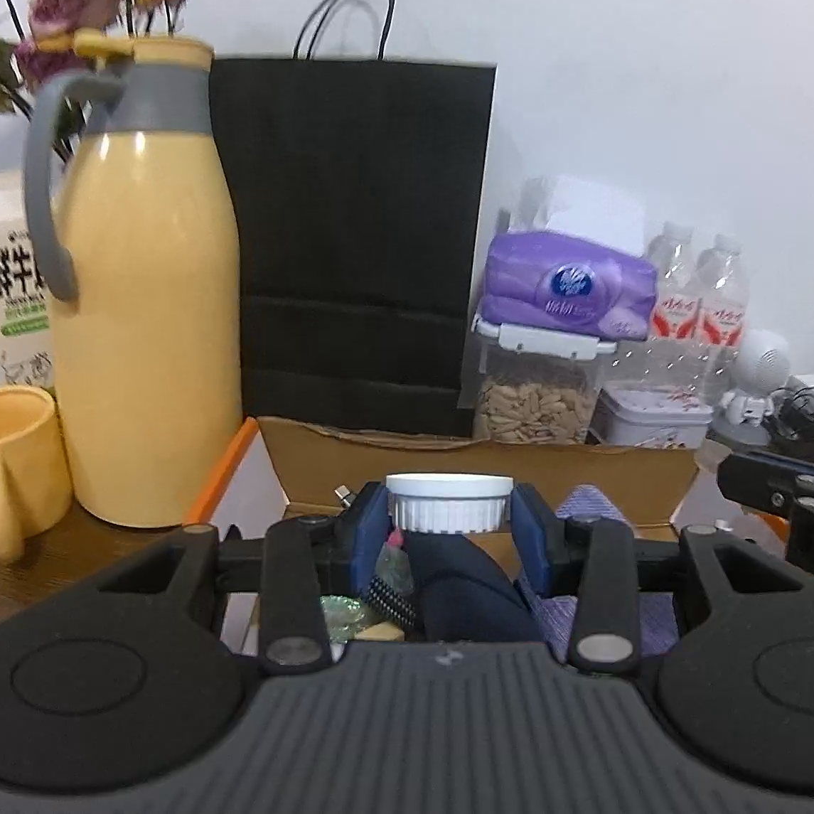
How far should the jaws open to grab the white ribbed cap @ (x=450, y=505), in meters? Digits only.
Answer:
0.016
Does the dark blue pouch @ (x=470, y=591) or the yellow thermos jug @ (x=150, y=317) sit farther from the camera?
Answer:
yellow thermos jug
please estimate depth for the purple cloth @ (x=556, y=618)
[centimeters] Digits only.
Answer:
23.1
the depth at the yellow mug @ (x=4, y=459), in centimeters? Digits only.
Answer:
23.2
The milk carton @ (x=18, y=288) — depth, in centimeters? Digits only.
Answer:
31.8
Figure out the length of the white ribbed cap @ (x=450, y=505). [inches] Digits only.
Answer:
1.2
